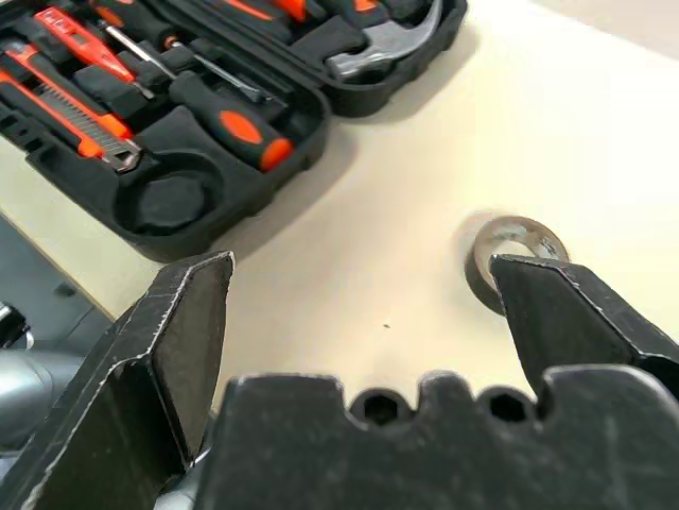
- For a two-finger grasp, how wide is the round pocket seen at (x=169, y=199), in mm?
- I'd put it at 59 millimeters.
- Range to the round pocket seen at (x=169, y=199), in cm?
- The camera is 23.2 centimeters from the round pocket seen at (x=169, y=199).
